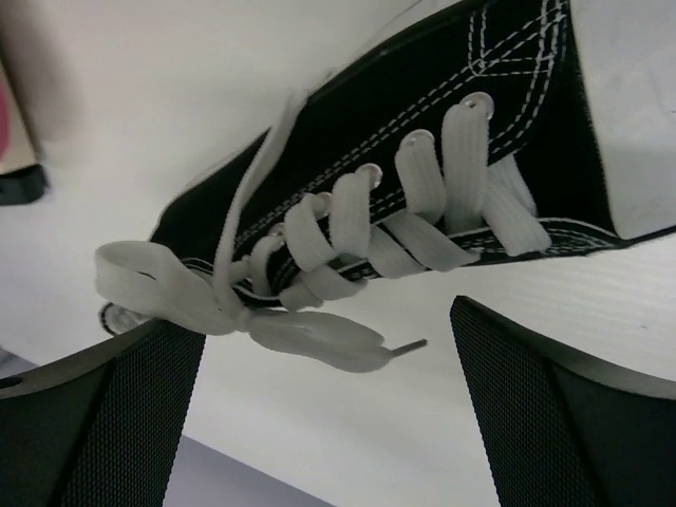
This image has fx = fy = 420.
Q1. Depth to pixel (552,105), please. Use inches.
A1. 4 in

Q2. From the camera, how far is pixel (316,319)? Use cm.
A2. 13 cm

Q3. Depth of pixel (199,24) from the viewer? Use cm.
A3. 17 cm

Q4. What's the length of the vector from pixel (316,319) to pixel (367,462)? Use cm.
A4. 24 cm

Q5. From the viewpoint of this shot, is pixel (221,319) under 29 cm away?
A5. yes

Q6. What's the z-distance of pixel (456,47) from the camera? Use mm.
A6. 111 mm

